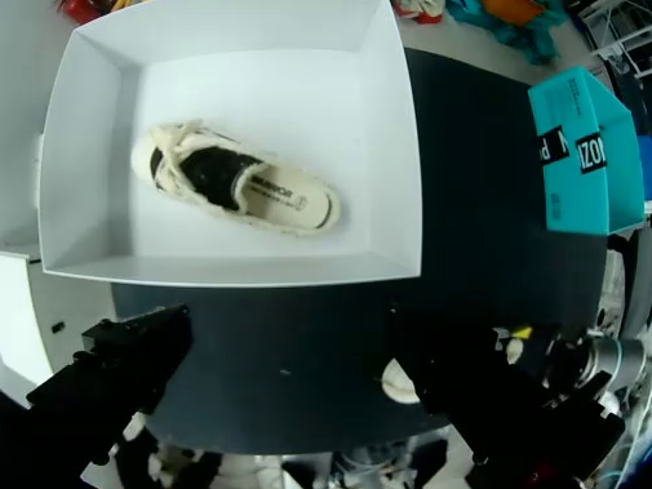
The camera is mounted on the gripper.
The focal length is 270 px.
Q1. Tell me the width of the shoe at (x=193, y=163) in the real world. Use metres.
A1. Maybe 0.075 metres.

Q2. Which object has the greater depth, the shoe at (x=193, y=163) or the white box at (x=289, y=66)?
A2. It's the white box.

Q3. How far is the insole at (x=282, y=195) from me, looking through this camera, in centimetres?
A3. Roughly 31.3 centimetres.

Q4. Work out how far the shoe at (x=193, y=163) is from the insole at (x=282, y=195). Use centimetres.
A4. About 10.7 centimetres apart.

